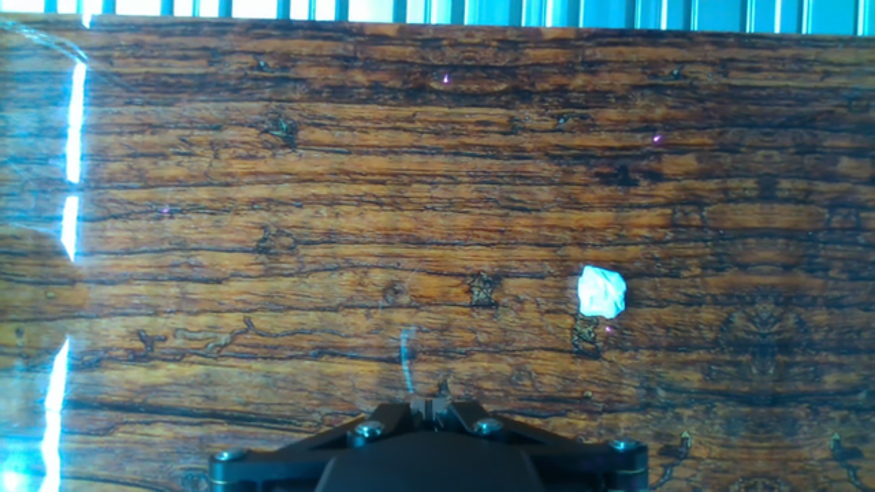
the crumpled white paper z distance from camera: 17in
